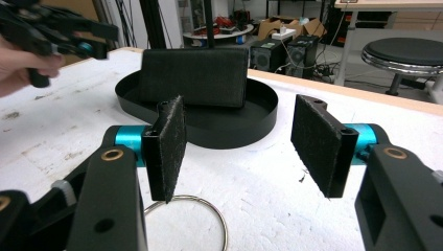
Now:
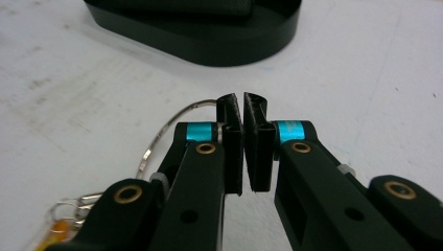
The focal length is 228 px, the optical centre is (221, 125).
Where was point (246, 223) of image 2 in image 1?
out of view
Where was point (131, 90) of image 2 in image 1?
hidden
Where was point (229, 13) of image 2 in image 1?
[225, 106]
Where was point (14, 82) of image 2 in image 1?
[53, 153]
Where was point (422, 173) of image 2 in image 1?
hidden
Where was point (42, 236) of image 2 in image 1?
out of view
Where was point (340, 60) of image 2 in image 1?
hidden
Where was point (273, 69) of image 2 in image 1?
[256, 152]
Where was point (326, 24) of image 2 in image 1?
hidden
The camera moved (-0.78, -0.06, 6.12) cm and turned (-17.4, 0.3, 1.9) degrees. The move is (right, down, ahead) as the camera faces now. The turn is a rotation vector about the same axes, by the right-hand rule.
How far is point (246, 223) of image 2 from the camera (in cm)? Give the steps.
Match in image 1: out of view, so can't triangulate
Depth: about 13.3 cm
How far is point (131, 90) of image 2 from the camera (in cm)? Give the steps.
Match in image 1: hidden, so can't triangulate
Depth: about 21.4 cm
